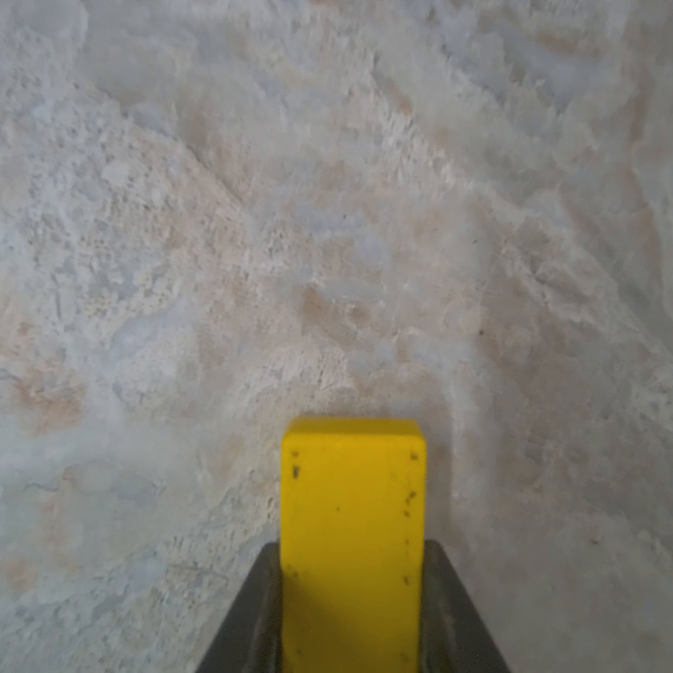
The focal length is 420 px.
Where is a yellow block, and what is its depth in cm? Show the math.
Pixel: (354, 465)
Opposite edges: (280, 544), (422, 547)
Apparent size = sqrt((422 - 280)^2 + (547 - 544)^2) = 142 px
True size: about 2.7 cm
Distance from the camera = focal length * true size / apparent size = 420 * 2.7 / 142 = 8.0 cm
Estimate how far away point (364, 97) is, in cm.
10.4
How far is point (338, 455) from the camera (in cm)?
8.1
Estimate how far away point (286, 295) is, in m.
0.10
